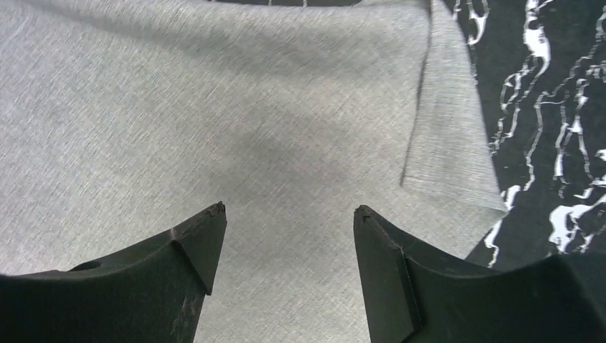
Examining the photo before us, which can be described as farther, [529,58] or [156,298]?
[529,58]

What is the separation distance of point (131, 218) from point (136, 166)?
0.038 m

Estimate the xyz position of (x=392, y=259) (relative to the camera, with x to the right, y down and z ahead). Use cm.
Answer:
(2.5, 2.3, 8.6)

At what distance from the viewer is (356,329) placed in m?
0.243

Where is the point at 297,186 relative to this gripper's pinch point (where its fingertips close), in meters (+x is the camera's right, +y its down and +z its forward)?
(0.004, -0.009, 0.077)

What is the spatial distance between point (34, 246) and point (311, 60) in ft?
0.787

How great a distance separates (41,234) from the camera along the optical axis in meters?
0.221

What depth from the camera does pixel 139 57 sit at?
0.687ft

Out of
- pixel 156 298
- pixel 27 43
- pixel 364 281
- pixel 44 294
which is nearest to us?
pixel 44 294

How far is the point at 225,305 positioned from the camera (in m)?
0.235

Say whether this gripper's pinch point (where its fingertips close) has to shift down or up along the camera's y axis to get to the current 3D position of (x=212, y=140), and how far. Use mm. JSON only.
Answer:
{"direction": "up", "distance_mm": 42}

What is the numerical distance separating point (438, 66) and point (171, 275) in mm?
216

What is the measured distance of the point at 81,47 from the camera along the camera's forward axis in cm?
20.7

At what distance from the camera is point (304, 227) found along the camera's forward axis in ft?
0.755

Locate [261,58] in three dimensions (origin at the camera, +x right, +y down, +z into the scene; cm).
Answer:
(-2.9, -8.0, 21.4)

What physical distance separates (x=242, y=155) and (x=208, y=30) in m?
0.088

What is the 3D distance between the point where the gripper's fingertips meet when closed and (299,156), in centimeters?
8.0

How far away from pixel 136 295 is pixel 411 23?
0.228m

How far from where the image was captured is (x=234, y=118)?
0.713 feet

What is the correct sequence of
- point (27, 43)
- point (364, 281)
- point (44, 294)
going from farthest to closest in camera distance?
point (27, 43) → point (364, 281) → point (44, 294)

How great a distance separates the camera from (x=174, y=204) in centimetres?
22.3

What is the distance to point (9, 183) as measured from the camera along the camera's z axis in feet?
0.709

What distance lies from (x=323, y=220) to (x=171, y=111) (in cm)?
13.3

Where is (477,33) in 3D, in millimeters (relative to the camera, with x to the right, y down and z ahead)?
(124, -100, 219)

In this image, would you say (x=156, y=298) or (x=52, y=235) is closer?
(x=156, y=298)

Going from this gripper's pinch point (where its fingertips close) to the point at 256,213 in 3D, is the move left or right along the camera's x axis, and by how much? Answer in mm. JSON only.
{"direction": "left", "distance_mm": 26}
